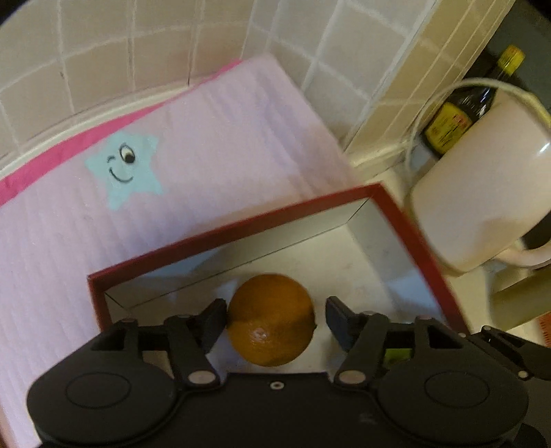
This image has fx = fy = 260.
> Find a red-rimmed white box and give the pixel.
[240, 227]
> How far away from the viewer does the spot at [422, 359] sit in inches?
2.4 inches.
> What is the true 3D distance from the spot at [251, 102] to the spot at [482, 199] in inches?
11.0 inches.
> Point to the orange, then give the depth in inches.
[270, 318], 4.8 inches
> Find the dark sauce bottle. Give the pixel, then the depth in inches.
[461, 110], 11.7 inches
